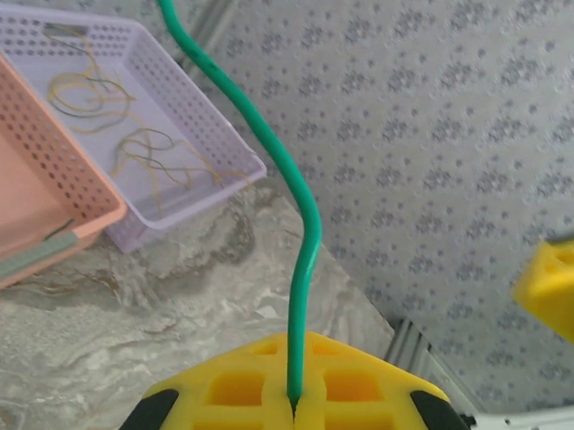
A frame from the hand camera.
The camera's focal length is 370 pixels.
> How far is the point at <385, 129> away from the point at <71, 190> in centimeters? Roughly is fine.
Roughly 51 centimeters.
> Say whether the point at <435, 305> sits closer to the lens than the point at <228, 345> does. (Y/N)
N
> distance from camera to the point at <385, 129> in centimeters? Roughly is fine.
The camera is 67 centimeters from the point at <385, 129>.
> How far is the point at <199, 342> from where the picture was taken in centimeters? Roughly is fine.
The camera is 44 centimeters from the point at <199, 342>.
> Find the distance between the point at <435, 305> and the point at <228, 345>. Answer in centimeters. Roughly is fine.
45 centimeters or so.
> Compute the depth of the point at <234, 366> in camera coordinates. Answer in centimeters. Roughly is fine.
Approximately 7 centimeters.
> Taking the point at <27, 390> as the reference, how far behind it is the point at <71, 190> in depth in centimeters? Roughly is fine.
It's 9 centimeters farther away.
